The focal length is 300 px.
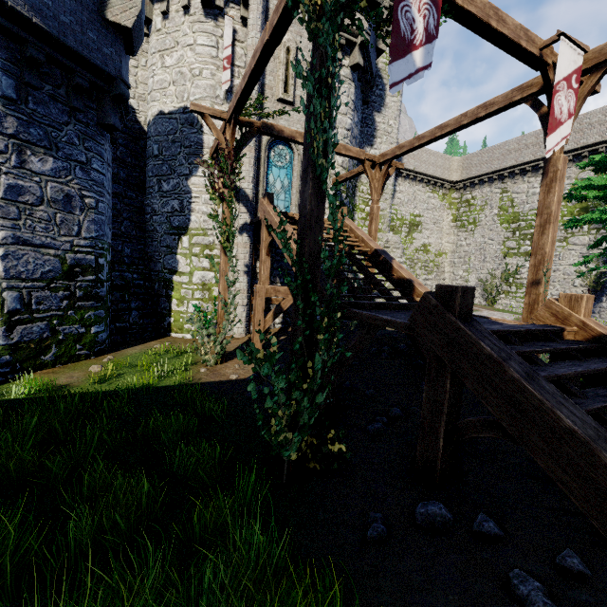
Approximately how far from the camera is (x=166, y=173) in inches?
508

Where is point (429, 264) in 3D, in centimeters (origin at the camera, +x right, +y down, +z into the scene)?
(1391, -436, 3359)

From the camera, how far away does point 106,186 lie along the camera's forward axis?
1003 centimetres

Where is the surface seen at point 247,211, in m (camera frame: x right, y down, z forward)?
(-2.38, -3.89, 12.77)

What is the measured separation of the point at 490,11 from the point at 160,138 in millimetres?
12225

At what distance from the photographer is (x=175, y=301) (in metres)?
13.2

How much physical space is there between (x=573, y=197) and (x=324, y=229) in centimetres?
687

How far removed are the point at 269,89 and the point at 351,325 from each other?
1089 cm

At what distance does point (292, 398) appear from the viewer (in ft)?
13.2

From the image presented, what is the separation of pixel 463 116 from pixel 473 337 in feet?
26.0

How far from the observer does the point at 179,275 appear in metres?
13.0

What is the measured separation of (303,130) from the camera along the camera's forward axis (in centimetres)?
1396

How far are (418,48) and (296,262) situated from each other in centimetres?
338

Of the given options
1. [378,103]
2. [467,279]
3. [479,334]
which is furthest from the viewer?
[467,279]

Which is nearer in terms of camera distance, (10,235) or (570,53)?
(570,53)

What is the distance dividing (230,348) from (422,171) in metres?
29.4

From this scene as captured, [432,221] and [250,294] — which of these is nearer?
[250,294]

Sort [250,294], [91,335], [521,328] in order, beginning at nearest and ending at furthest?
1. [521,328]
2. [91,335]
3. [250,294]

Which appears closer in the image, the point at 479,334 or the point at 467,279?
the point at 479,334

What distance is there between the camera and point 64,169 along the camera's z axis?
8.30 m

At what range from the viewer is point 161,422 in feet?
18.0

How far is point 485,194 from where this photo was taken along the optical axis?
31.0 metres

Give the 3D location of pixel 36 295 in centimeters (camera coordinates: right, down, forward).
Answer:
(-703, -21, 799)
